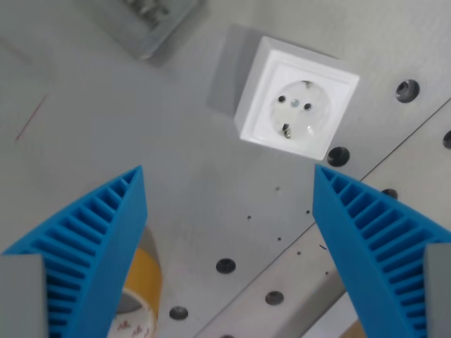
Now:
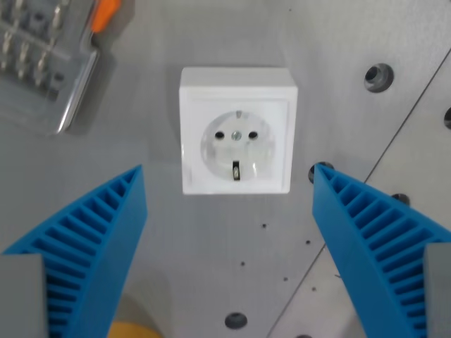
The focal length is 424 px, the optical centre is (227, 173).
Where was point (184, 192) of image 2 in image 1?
[241, 137]
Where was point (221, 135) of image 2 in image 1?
[283, 99]
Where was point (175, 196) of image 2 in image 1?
[215, 143]
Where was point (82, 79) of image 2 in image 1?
[182, 19]
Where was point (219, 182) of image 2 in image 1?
[273, 136]
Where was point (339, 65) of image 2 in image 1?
[382, 71]
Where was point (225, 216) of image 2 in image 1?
[249, 172]
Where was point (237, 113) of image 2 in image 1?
[308, 83]
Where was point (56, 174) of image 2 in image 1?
[122, 95]
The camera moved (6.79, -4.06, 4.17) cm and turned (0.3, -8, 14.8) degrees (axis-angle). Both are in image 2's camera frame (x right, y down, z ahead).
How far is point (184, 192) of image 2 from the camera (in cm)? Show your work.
In image 1: (241, 137)
Lens distortion: small
Without the rotation = (241, 137) rotated by (-0.3, 8, -14.8) degrees = (291, 129)
Shift in x = 291 − 184 = 107 px
Pixels from centre = 291 − 227 = 64 px
Depth = (focal length × move right − pixels from centre × move ahead) / shift = (424 × 6.79 − 64 × 4.17) / 107 = (2878.96 − 266.88) / 107 = 2612.08 / 107 = 24.4 cm
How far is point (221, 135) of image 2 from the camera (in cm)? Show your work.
In image 1: (283, 99)
Lens distortion: small
Without the rotation = (283, 99) rotated by (-0.3, 8, -14.8) degrees = (323, 80)
Shift in x = 323 − 221 = 102 px
Pixels from centre = 323 − 227 = 96 px
Depth = (focal length × move right − pixels from centre × move ahead) / shift = (424 × 6.79 − 96 × 4.17) / 102 = (2878.96 − 400.32) / 102 = 2478.64 / 102 = 24.3 cm
